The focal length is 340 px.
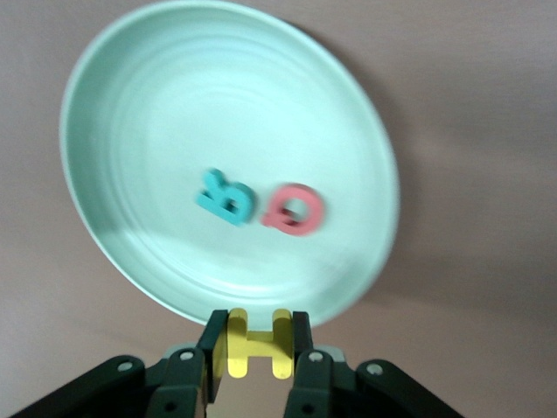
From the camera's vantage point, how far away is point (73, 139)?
20.3cm

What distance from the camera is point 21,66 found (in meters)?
0.221

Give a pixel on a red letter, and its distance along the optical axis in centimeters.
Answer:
(295,209), 20.5 centimeters

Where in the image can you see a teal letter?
(226, 198)

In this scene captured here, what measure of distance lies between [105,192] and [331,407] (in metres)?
0.201

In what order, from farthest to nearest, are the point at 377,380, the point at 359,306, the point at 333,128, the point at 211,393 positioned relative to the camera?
the point at 359,306, the point at 333,128, the point at 211,393, the point at 377,380

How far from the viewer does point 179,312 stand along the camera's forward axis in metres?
0.240

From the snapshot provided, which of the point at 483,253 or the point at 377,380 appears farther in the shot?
the point at 483,253

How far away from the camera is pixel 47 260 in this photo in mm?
302

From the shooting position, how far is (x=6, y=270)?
325mm

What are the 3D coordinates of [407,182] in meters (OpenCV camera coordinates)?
(0.071, -0.015, 0.187)

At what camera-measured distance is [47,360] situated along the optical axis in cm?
38.2

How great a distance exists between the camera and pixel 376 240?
0.179m

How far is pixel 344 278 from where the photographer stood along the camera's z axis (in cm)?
20.0

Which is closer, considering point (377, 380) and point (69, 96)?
point (377, 380)

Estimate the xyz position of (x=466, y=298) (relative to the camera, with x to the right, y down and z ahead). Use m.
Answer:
(0.117, 0.056, 0.209)

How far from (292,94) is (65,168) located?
0.147m

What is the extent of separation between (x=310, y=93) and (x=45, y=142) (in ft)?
0.649

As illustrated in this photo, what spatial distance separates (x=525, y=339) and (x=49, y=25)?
1.152ft
